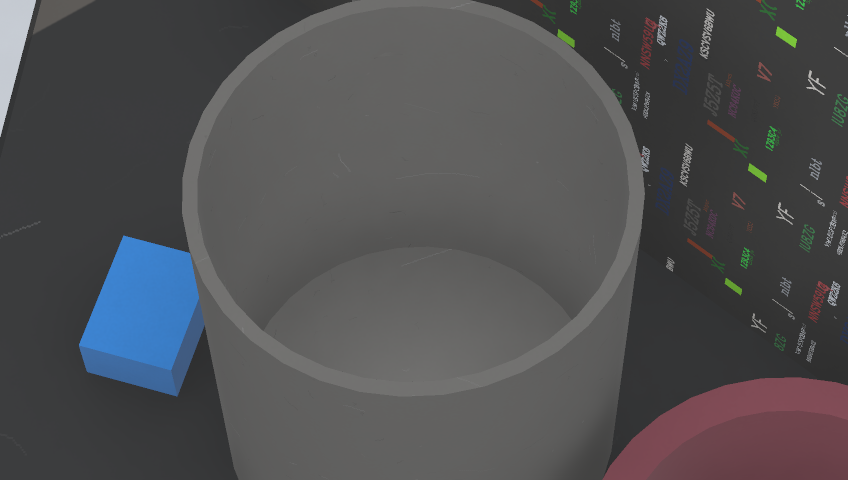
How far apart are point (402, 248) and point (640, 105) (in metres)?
0.08

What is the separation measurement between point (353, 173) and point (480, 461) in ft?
0.30

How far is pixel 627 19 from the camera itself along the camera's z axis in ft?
1.71

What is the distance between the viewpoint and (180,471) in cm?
57.0

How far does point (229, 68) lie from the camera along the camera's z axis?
623mm

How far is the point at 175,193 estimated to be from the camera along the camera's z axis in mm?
605

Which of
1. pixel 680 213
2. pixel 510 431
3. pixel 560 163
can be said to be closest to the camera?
pixel 510 431

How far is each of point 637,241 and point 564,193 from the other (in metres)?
0.07

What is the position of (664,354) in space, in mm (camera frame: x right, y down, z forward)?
(57, 27, 583)

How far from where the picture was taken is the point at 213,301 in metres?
0.47

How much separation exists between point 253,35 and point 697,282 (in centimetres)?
13.2

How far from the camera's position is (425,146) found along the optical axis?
0.55m

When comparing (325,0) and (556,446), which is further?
(325,0)

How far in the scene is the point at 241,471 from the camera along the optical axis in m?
0.55

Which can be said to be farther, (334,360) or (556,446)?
(334,360)

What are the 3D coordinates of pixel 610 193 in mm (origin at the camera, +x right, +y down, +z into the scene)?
(39, -10, 509)

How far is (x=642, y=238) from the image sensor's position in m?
0.59
